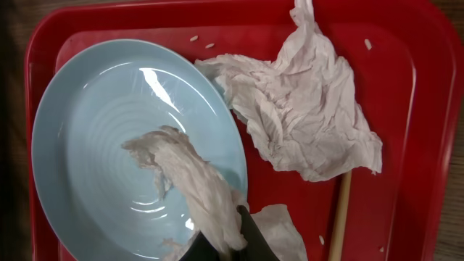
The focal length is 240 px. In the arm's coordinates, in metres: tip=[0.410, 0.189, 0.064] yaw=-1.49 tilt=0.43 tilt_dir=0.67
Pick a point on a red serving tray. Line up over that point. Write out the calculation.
Red serving tray: pixel (408, 72)
Spot straight below the gripper: (255, 172)
Offset right in the picture ≈ 0.088 m
Offset up in the picture ≈ 0.065 m
Picture right, in the arm's axes = (cos(yaw), sin(yaw)) = (cos(-1.49), sin(-1.49)) = (0.081, -0.997)
Picture up, in the arm's axes = (-sin(yaw), cos(yaw)) = (0.997, 0.081)
Move = offset right × picture right + offset up × picture up = 0.088 × (0.081, -0.997) + 0.065 × (0.997, 0.081) = (0.072, -0.082) m
Target = tip + move = (0.410, 0.189) + (0.072, -0.082) = (0.482, 0.107) m
Length of the move = √(0.072² + (-0.082)²) = 0.109 m
Lined up already (within 0.02 m)? 0.109 ≥ 0.02, so no
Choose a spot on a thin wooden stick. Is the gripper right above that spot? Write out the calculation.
Thin wooden stick: pixel (344, 196)
Spot straight below the gripper: (255, 172)
Offset right in the picture ≈ 0.056 m
Offset up in the picture ≈ -0.012 m
Picture right, in the arm's axes = (cos(yaw), sin(yaw)) = (cos(-1.49), sin(-1.49)) = (0.081, -0.997)
Picture up, in the arm's axes = (-sin(yaw), cos(yaw)) = (0.997, 0.081)
Move = offset right × picture right + offset up × picture up = 0.056 × (0.081, -0.997) + (-0.012) × (0.997, 0.081) = (-0.007, -0.057) m
Target = tip + move = (0.410, 0.189) + (-0.007, -0.057) = (0.403, 0.132) m
Length of the move = √((-0.007)² + (-0.057)²) = 0.057 m
Lined up (within 0.02 m)? 0.057 ≥ 0.02, so no
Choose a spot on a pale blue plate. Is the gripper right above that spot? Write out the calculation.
Pale blue plate: pixel (127, 89)
Spot straight below the gripper: (255, 172)
Offset right in the picture ≈ -0.101 m
Offset up in the picture ≈ 0.059 m
Picture right, in the arm's axes = (cos(yaw), sin(yaw)) = (cos(-1.49), sin(-1.49)) = (0.081, -0.997)
Picture up, in the arm's axes = (-sin(yaw), cos(yaw)) = (0.997, 0.081)
Move = offset right × picture right + offset up × picture up = -0.101 × (0.081, -0.997) + 0.059 × (0.997, 0.081) = (0.051, 0.105) m
Target = tip + move = (0.410, 0.189) + (0.051, 0.105) = (0.461, 0.294) m
Length of the move = √(0.051² + 0.105²) = 0.117 m
Lined up (within 0.02 m)? 0.117 ≥ 0.02, so no
